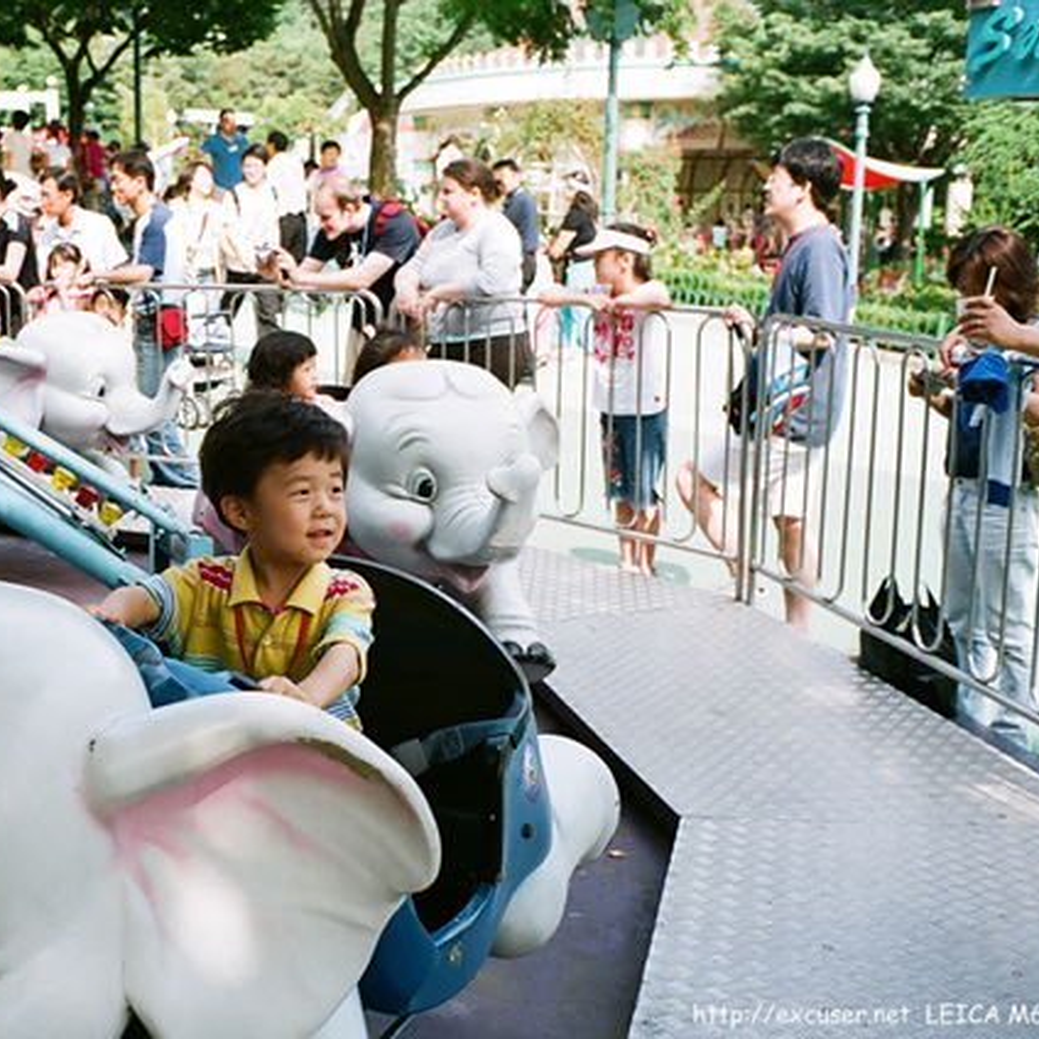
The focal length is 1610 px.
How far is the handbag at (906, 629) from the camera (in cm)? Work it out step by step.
Opposite edges: (885, 578), (953, 717)
True span ~ 43.4 cm
Apparent span = sqrt((953 - 885)**2 + (717 - 578)**2) = 155 px
Depth = focal length * true span / apparent span = 1610 * 43.4 / 155 = 450.8 cm
